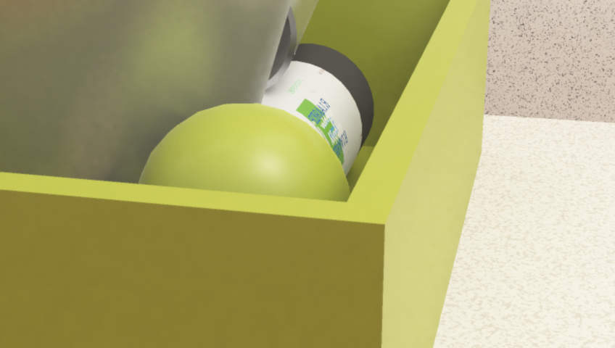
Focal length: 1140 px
Q: Would you say the spot at <373, 264> lies more than 44 centimeters from where the camera is? Write 1 for yes and 0 for no.
A: 0
Q: Depth to the spot at <269, 315>, please.
A: 32.6 centimeters
Q: Could you estimate how far the spot at <177, 328> is from the camera?
A: 33.4 centimeters
Q: At what distance from the camera does the spot at <128, 237> appear?
A: 32.7 centimeters
Q: Depth reading at the spot at <75, 231>?
A: 33.0 centimeters
Q: depth from camera for the spot at <307, 44>
A: 65.2 centimeters
